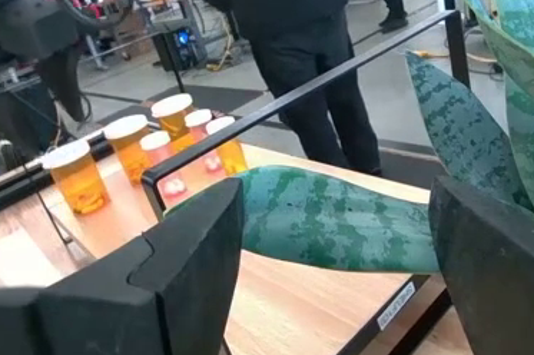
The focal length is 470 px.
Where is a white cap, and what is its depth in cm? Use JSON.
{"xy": [126, 125], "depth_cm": 50.7}
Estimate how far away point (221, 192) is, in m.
0.097
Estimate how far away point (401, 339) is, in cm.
26.7
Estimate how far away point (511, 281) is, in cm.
7.2
